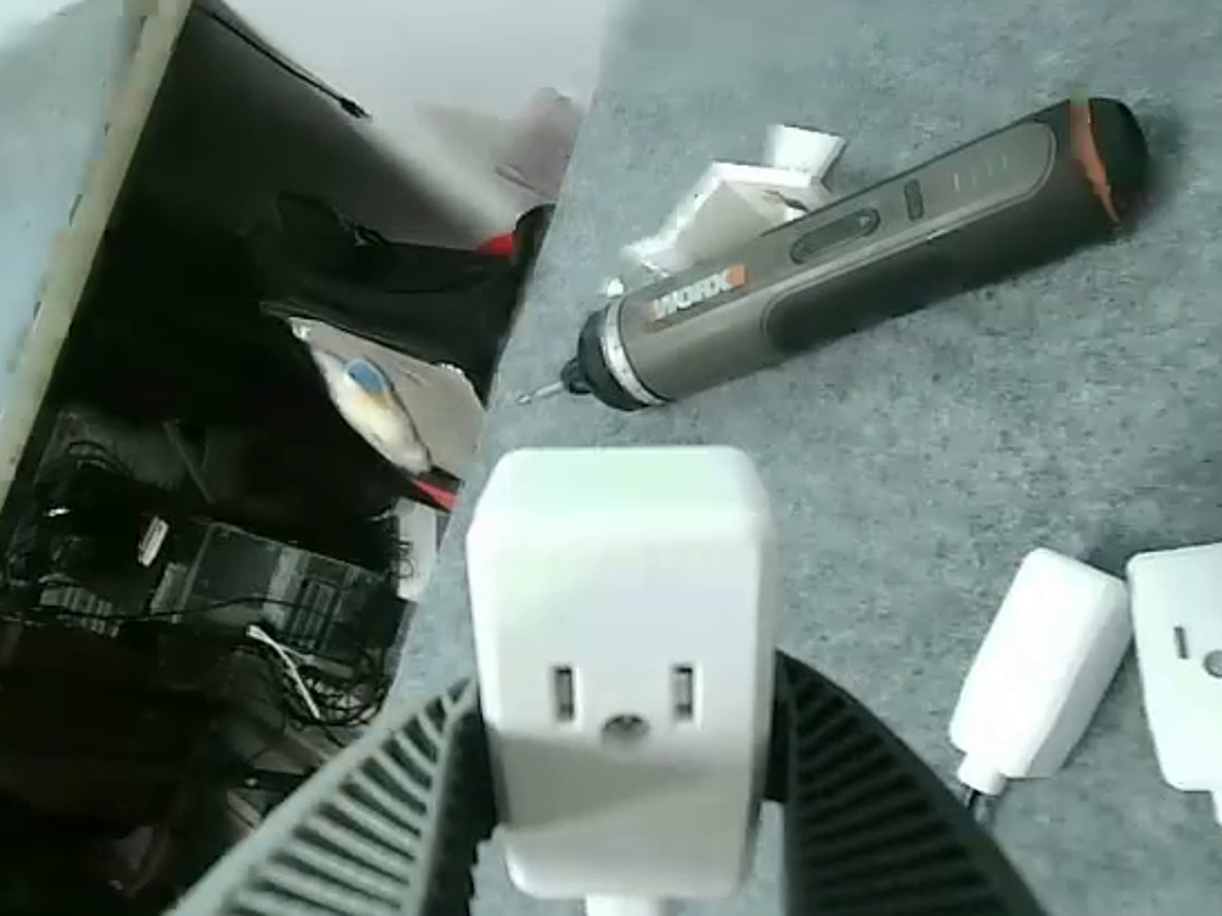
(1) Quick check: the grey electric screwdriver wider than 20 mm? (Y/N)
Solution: Y.
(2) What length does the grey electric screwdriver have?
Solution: 181 mm.
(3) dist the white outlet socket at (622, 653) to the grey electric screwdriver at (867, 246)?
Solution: 200 mm.
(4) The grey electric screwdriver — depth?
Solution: 272 mm.
